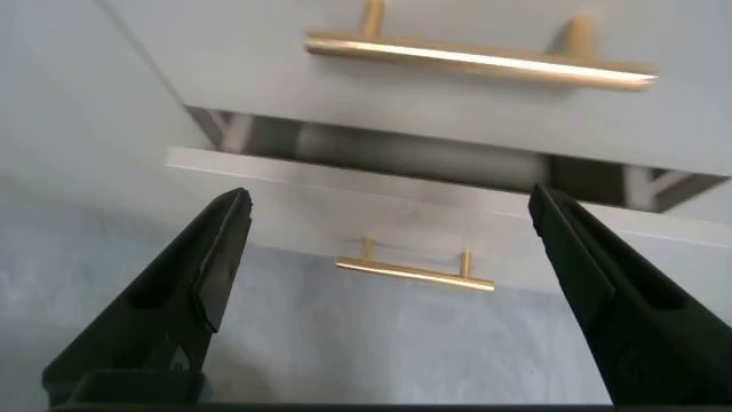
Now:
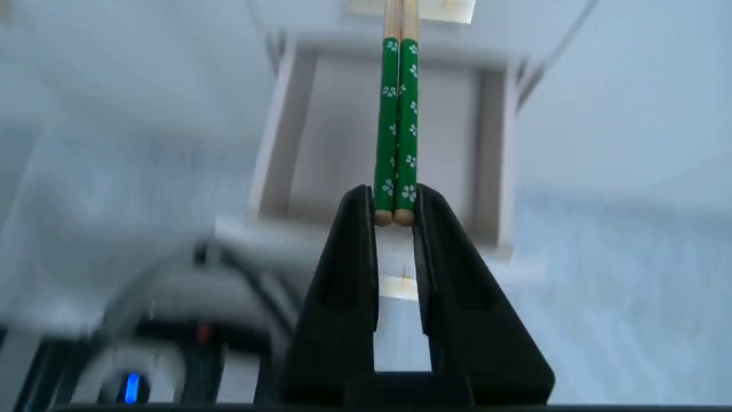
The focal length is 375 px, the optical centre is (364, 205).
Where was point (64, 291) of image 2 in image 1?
out of view
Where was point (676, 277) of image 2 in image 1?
out of view
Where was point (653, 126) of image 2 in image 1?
out of view
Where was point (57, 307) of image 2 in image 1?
out of view
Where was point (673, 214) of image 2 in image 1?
out of view
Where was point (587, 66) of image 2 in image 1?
out of view
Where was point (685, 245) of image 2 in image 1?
out of view
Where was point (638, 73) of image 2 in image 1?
out of view
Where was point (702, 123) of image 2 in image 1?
out of view
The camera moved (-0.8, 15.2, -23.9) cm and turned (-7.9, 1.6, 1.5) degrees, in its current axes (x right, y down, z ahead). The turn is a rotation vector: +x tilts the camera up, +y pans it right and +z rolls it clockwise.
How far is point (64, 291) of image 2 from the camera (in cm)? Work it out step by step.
Match in image 1: out of view, so can't triangulate
Estimated depth ≈ 99.1 cm
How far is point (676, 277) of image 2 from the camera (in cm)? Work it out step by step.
Match in image 1: out of view, so can't triangulate
Estimated depth ≈ 96.9 cm
